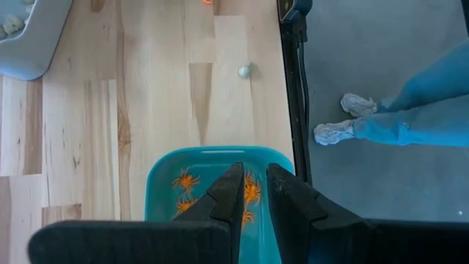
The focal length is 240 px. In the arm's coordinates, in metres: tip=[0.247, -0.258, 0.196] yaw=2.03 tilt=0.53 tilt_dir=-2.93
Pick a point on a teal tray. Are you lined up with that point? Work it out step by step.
Teal tray: pixel (202, 162)
Spot straight below the gripper: (222, 174)
Gap right in the image ≈ -0.026 m
Gap up in the image ≈ 0.015 m
Image right, in the arm's axes = (cos(yaw), sin(yaw)) = (cos(2.03), sin(2.03)) = (-0.443, 0.896)
Image up, in the arm's axes = (-sin(yaw), cos(yaw)) = (-0.896, -0.443)
Move = gap right × image right + gap up × image up = -0.026 × (-0.443, 0.896) + 0.015 × (-0.896, -0.443) = (-0.002, -0.030) m
Goal = tip + move = (0.247, -0.258) + (-0.002, -0.030) = (0.245, -0.288) m
Length of the move = √((-0.002)² + (-0.030)²) = 0.030 m
Lined up (within 0.02 m)? 0.030 ≥ 0.02, so no
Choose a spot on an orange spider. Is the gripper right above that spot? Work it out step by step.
Orange spider: pixel (185, 180)
Spot straight below the gripper: (222, 174)
Gap right in the image ≈ -0.047 m
Gap up in the image ≈ -0.008 m
Image right, in the arm's axes = (cos(yaw), sin(yaw)) = (cos(2.03), sin(2.03)) = (-0.443, 0.896)
Image up, in the arm's axes = (-sin(yaw), cos(yaw)) = (-0.896, -0.443)
Move = gap right × image right + gap up × image up = -0.047 × (-0.443, 0.896) + (-0.008) × (-0.896, -0.443) = (0.028, -0.039) m
Goal = tip + move = (0.247, -0.258) + (0.028, -0.039) = (0.275, -0.297) m
Length of the move = √(0.028² + (-0.039)²) = 0.048 m
Lined up (within 0.02 m)? 0.048 ≥ 0.02, so no
